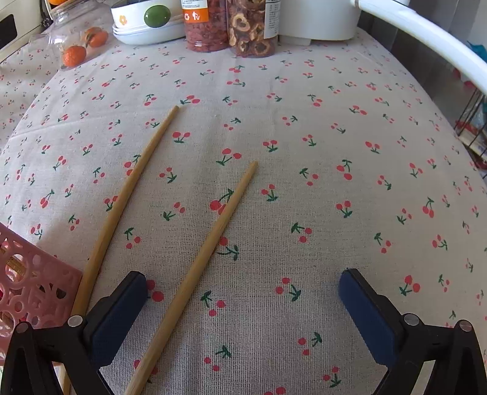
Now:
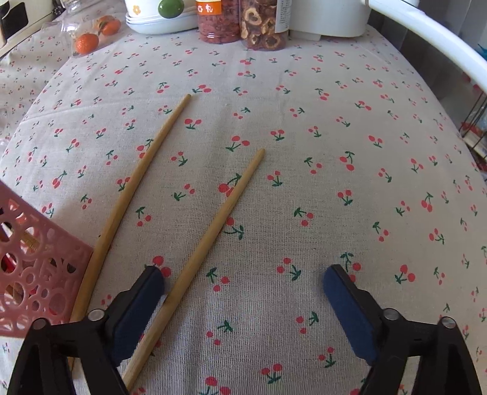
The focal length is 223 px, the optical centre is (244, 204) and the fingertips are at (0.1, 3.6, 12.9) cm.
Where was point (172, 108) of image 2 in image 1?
[159, 121]
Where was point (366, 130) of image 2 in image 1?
[363, 136]
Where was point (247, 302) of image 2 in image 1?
[245, 326]
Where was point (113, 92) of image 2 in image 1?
[99, 106]
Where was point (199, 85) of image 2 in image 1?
[187, 96]
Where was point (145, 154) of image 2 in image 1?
[132, 171]
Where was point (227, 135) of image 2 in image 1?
[217, 148]
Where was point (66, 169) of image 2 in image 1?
[53, 187]
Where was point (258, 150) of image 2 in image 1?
[251, 162]
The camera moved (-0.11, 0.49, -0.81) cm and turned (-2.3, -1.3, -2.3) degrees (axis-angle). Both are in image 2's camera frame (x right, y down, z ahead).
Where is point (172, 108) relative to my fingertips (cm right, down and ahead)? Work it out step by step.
In image 1: (159, 121)
Lens distortion: too large to triangulate
Estimated depth: about 17.0 cm
Right of the camera: about -6.1 cm
Down from the camera: about -8.1 cm
Offset = (right, down, depth) - fingertips = (-6.1, -8.1, 17.0) - (0.1, 3.6, 12.9) = (-6.2, -11.7, 4.1) cm
Between the fingers? no
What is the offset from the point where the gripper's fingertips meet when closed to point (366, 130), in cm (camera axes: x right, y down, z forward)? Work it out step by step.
In image 1: (363, 136)
Lens distortion: too large to triangulate
Estimated depth: about 16.3 cm
Right of the camera: about 10.5 cm
Down from the camera: about -6.3 cm
Offset = (right, down, depth) - fingertips = (10.5, -6.3, 16.3) - (0.1, 3.6, 12.9) = (10.4, -9.9, 3.4) cm
Between the fingers? no
